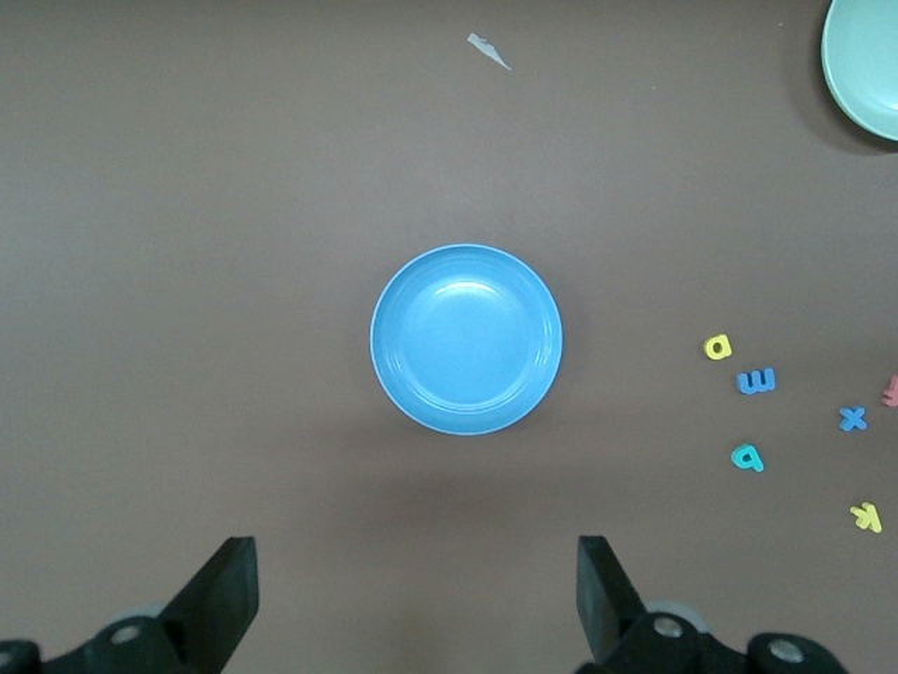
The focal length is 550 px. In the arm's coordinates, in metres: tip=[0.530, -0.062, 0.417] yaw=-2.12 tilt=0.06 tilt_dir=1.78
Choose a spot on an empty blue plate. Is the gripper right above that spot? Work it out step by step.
Empty blue plate: at (466, 337)
Where the gripper would land: (460, 351)
Offset right in the picture ≈ 0.006 m
Offset up in the picture ≈ 0.014 m
Picture right, in the arm's axes = (cos(yaw), sin(yaw)) = (cos(-2.12), sin(-2.12)) = (-0.522, -0.853)
Picture up, in the arm's axes = (-sin(yaw), cos(yaw)) = (0.853, -0.522)
Move = offset right × picture right + offset up × picture up = 0.006 × (-0.522, -0.853) + 0.014 × (0.853, -0.522) = (0.009, -0.012) m
New position = tip + move = (0.530, -0.062) + (0.009, -0.012) = (0.539, -0.074) m
Distance to move = √(0.009² + (-0.012)²) = 0.015 m
Lined up (within 0.02 m)? 0.015 < 0.02, so yes
